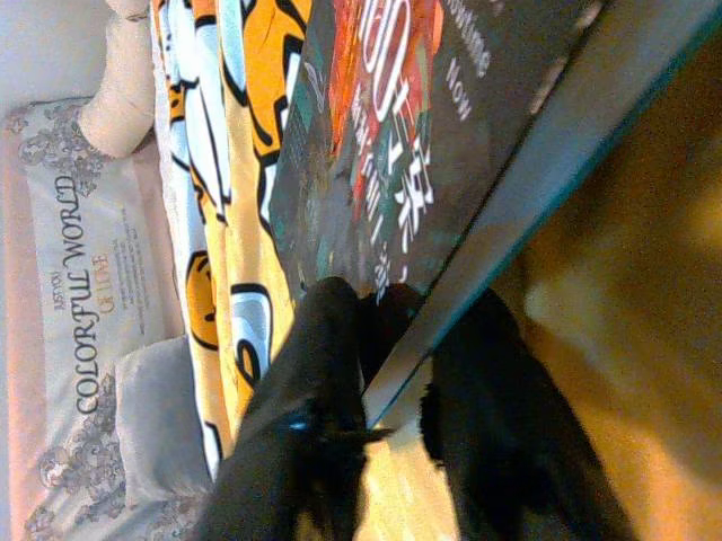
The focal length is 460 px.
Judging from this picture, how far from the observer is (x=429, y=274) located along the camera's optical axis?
0.239ft

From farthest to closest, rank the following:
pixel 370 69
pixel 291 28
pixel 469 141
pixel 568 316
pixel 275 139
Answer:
pixel 275 139
pixel 291 28
pixel 370 69
pixel 568 316
pixel 469 141

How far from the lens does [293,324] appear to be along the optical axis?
8.1 centimetres

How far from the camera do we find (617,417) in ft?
0.268

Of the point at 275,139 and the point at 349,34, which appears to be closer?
the point at 349,34

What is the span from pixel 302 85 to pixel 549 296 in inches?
4.73

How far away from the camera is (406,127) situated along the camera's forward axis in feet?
0.282

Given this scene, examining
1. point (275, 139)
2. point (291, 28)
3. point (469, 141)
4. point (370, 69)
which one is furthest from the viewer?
point (275, 139)

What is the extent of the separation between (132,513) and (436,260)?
1.253 m

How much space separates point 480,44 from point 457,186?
0.063 feet

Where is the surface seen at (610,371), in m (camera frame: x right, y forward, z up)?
(0.045, 0.081, -0.019)

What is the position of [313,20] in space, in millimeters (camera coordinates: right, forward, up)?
(-15, 146, 79)

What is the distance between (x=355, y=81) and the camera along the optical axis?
0.380ft

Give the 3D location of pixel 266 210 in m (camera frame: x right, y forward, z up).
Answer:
(-0.051, 0.248, 0.031)

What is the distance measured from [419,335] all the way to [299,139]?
0.117 metres

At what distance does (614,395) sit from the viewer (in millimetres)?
81

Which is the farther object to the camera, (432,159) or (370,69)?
(370,69)

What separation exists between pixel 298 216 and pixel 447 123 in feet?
0.376

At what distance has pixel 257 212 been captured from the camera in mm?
265

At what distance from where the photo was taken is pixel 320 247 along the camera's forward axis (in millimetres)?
148

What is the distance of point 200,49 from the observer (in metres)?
0.308

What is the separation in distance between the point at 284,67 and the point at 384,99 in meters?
0.111

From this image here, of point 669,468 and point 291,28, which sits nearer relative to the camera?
point 669,468
